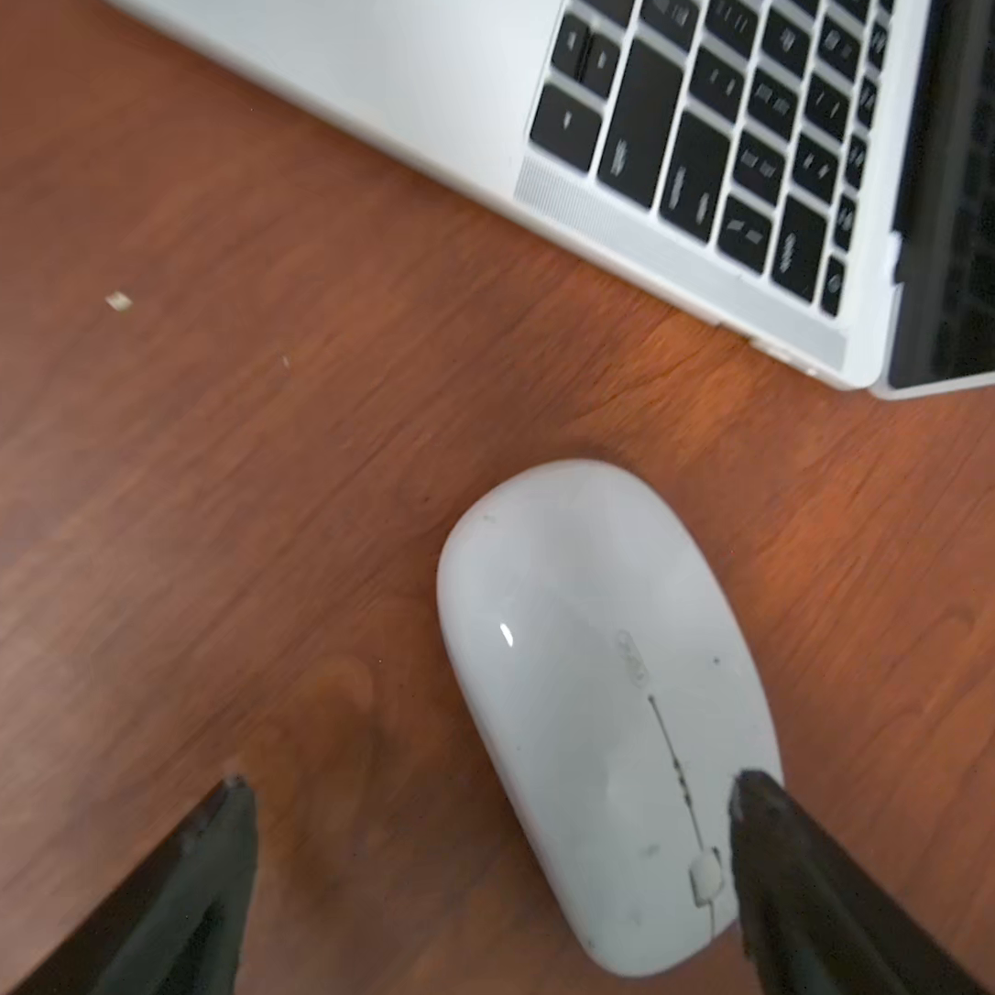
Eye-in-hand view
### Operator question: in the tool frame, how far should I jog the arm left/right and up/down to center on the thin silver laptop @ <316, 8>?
The in-plane displacement from the gripper axis to the thin silver laptop @ <316, 8> amounts to 4.1 cm to the left and 11.0 cm up.

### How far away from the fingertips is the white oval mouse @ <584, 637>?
The white oval mouse @ <584, 637> is 3.8 cm away.

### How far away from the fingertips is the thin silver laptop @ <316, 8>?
The thin silver laptop @ <316, 8> is 15.0 cm away.

